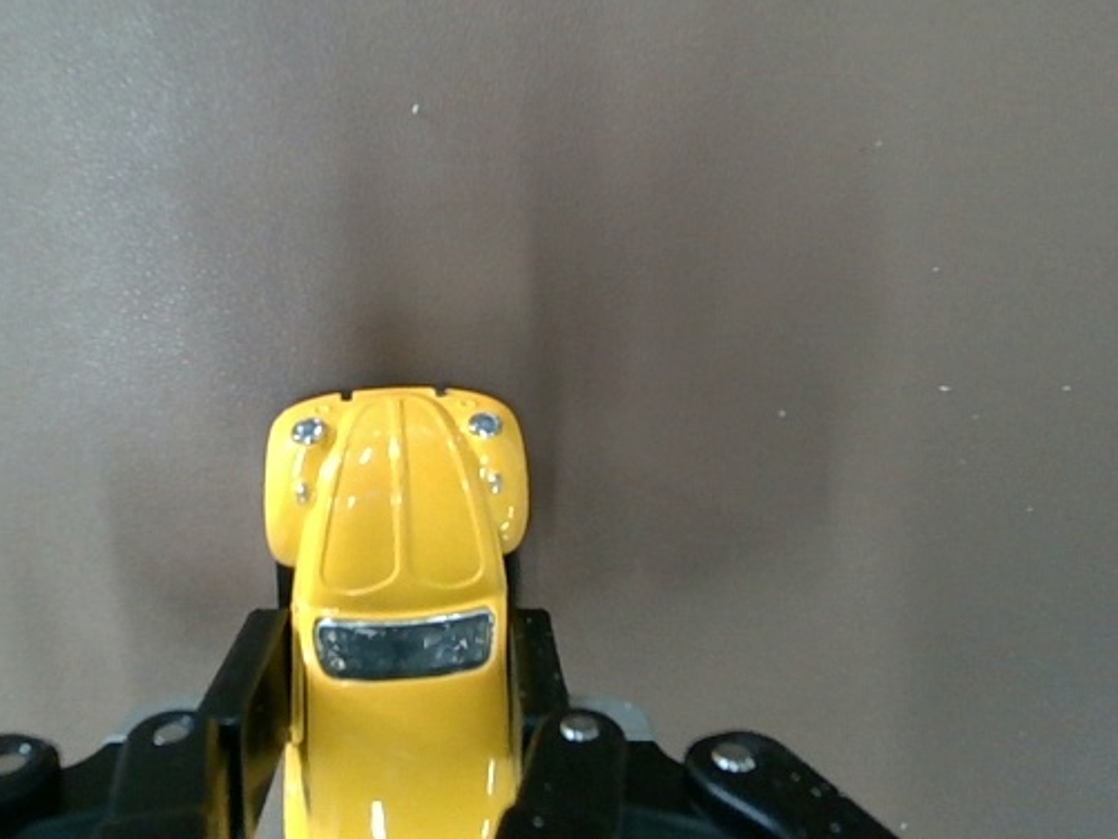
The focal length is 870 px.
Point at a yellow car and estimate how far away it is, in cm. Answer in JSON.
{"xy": [396, 487], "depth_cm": 14.2}
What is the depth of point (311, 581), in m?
0.14
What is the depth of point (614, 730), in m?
0.12
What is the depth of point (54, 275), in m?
0.16
